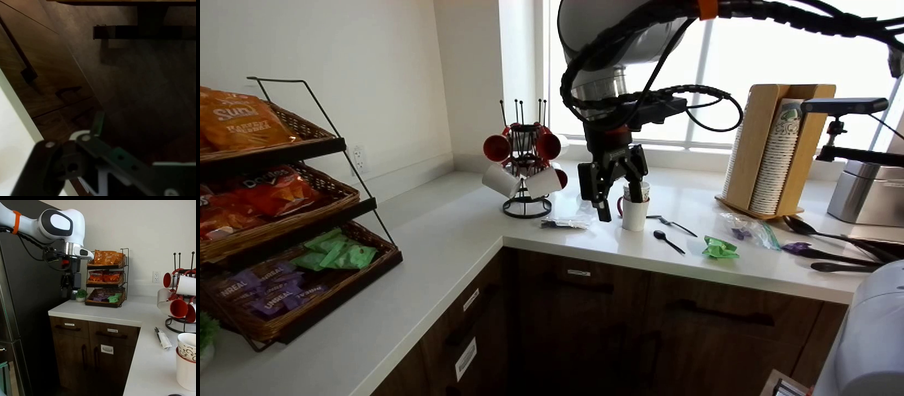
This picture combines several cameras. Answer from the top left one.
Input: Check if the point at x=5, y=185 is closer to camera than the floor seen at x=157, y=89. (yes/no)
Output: yes
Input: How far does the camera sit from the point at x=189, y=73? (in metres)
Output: 1.166 metres
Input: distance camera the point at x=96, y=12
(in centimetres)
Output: 123.8 centimetres
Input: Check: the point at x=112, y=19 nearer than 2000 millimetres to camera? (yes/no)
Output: yes
